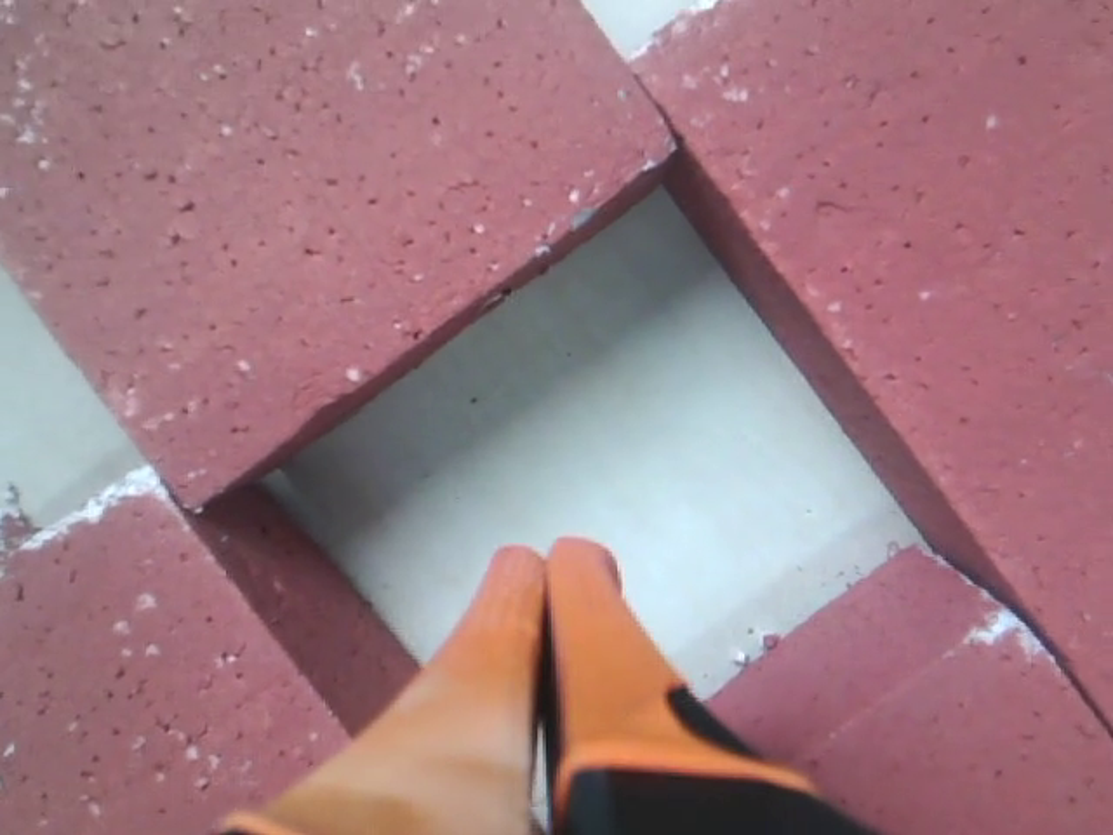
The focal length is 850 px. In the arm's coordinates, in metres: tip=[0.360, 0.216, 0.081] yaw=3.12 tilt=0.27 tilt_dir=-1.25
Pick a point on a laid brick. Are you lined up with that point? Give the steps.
Laid brick: pixel (913, 696)
Going straight down, the gripper lands at: (582, 470)
Offset right in the picture ≈ 0.068 m
Offset up in the picture ≈ -0.032 m
Picture right, in the arm's axes = (cos(yaw), sin(yaw)) = (cos(3.12), sin(3.12)) = (-1.000, 0.022)
Picture up, in the arm's axes = (-sin(yaw), cos(yaw)) = (-0.022, -1.000)
Move = offset right · picture right + offset up · picture up = 0.068 · (-1.000, 0.022) + (-0.032) · (-0.022, -1.000) = (-0.067, 0.033) m
Goal = tip + move = (0.360, 0.216) + (-0.067, 0.033) = (0.293, 0.249) m
Length of the move = √((-0.067)² + 0.033²) = 0.075 m
Lined up (within 0.02 m)? 0.075 ≥ 0.02, so no
